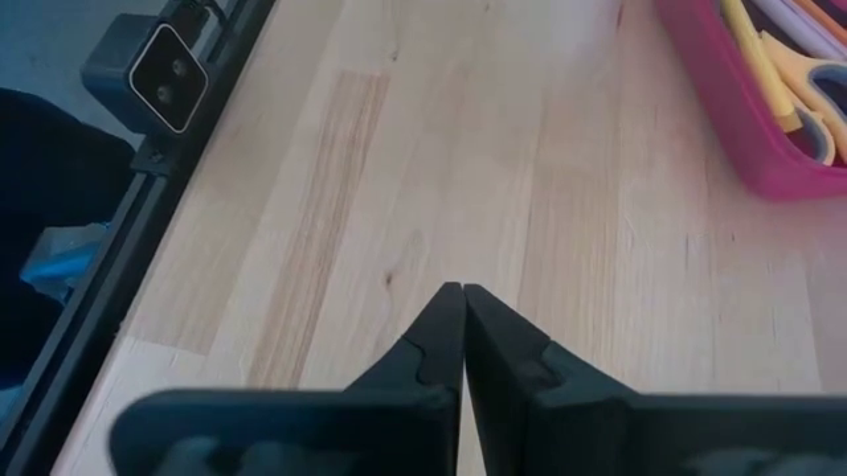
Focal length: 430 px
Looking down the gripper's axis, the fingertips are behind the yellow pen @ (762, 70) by 15.8 cm.
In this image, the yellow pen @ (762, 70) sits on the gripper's right.
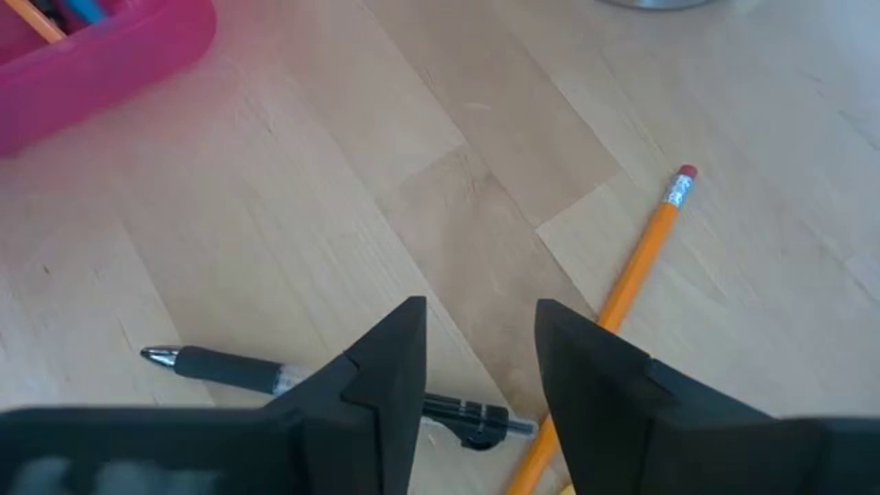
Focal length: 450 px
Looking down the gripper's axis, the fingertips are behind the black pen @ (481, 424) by 2.7 cm.
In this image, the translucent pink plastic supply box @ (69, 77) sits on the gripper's left.
